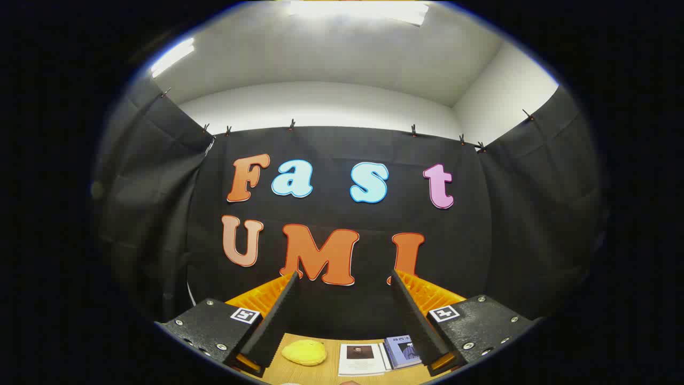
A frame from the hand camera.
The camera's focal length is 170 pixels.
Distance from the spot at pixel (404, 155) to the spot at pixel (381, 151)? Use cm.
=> 11.9 centimeters
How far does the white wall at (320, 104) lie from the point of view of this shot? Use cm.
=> 133.7 centimeters
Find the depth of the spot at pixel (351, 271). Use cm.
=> 70.2 centimeters
